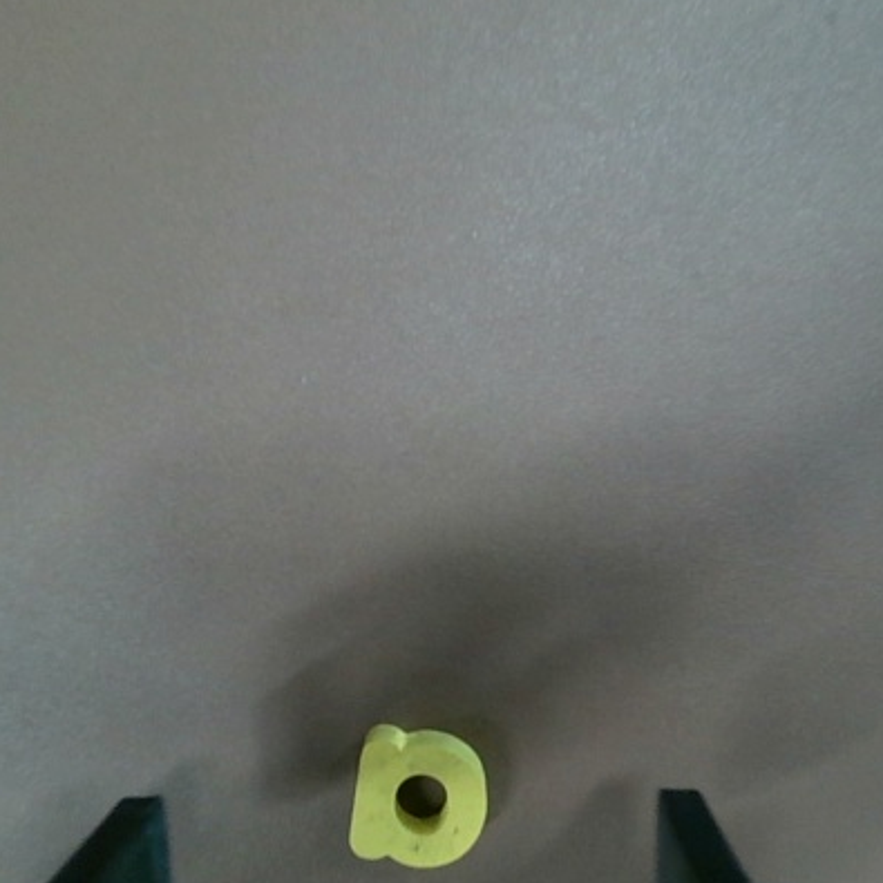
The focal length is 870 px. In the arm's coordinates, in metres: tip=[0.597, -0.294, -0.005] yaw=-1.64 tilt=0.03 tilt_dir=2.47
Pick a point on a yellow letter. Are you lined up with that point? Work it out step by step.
Yellow letter: pixel (414, 794)
Spot straight below the gripper: (415, 813)
Gap right in the image ≈ 0.000 m
Gap up in the image ≈ 0.002 m
Image right, in the arm's axes = (cos(yaw), sin(yaw)) = (cos(-1.64), sin(-1.64)) = (-0.069, -0.998)
Image up, in the arm's axes = (-sin(yaw), cos(yaw)) = (0.998, -0.069)
Move = gap right * image right + gap up * image up = 0.000 * (-0.069, -0.998) + 0.002 * (0.998, -0.069) = (0.002, 0.000) m
Goal = tip + move = (0.597, -0.294) + (0.002, 0.000) = (0.599, -0.294) m
Distance to move = sqrt(0.002^2 + 0.000^2) = 0.002 m
Lined up (within 0.02 m)? 0.002 < 0.02, so yes
